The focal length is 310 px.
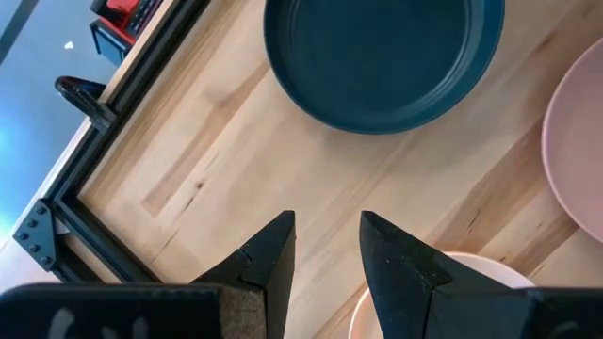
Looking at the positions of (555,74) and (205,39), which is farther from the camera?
(205,39)

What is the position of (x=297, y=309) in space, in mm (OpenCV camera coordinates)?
(-7, 143, 317)

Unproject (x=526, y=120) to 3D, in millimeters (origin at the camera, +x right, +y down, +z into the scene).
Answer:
(198, -46, 269)

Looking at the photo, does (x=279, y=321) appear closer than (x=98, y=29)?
Yes

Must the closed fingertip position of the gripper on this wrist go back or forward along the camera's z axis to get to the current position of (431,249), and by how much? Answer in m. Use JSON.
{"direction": "back", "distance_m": 0.034}

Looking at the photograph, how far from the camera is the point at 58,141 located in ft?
4.56

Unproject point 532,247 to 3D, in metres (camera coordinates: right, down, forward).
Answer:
(0.208, 0.068, 0.273)

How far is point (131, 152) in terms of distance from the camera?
1.122 ft

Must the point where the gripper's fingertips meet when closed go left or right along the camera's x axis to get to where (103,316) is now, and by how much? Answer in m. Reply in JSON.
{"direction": "left", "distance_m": 0.034}

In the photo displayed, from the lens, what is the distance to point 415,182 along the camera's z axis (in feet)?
0.95

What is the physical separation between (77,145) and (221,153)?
16.3cm

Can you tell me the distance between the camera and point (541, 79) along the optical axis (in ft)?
0.87

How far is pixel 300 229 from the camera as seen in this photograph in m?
0.31

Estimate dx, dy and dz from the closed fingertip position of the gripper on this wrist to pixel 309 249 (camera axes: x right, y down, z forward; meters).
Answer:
(-0.004, 0.060, 0.202)

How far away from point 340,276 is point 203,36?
0.941 ft

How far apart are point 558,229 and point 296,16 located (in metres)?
0.31

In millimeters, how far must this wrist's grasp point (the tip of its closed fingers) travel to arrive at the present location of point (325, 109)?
188

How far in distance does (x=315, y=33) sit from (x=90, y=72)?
145.0 centimetres

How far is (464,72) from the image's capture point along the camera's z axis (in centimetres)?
25.8

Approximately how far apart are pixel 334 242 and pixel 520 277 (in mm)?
162

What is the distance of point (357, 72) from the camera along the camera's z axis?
28.5 cm

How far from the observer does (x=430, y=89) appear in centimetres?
27.0

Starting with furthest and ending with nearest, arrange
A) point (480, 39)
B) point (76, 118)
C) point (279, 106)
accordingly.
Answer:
point (76, 118) → point (279, 106) → point (480, 39)

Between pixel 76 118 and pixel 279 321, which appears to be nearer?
pixel 279 321

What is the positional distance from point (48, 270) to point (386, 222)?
0.41 metres

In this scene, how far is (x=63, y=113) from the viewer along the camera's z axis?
4.516ft

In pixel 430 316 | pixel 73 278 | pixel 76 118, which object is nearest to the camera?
pixel 430 316
